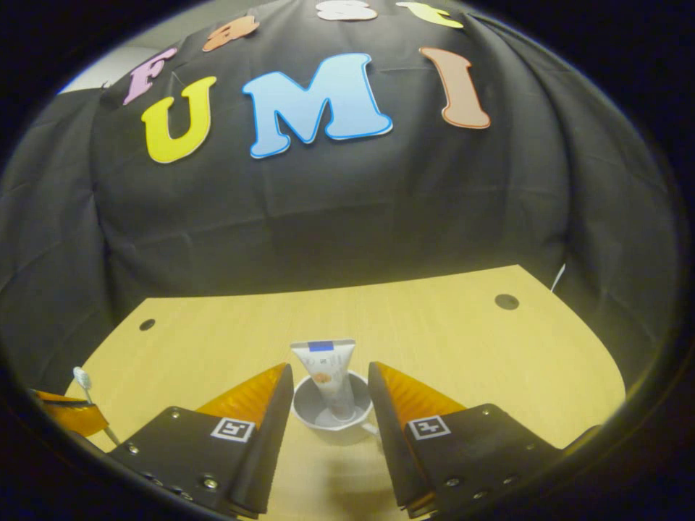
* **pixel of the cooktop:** Cooktop not visible.
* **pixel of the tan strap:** No tan strap visible.
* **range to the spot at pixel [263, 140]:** 0.469 m.
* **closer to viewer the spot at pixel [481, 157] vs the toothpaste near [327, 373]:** The toothpaste near [327, 373].
